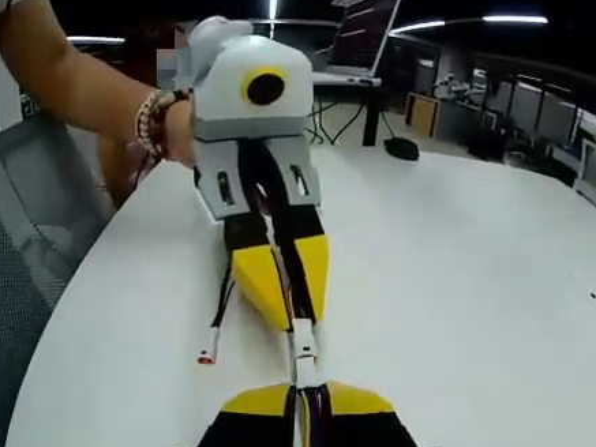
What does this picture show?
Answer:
A person's hand is holding a white, grey, black and yellow robotic device at a white table in a workspace.
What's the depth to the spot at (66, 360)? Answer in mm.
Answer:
By my estimate, the spot at (66, 360) is 145 mm from the camera.
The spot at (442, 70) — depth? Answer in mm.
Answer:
The range from the camera to the spot at (442, 70) is 4414 mm.
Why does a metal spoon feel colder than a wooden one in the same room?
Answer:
Metal conducts heat away from your hand faster than wood does.
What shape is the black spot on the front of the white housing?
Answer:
Round
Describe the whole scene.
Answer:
A white, black and yellow robotic device with exposed wires is held over a white table by a person wearing a bracelet. A laptop and some cables are further back, and a mesh chair is on the left. The room behind has long ceiling lights and more desks and equipment.
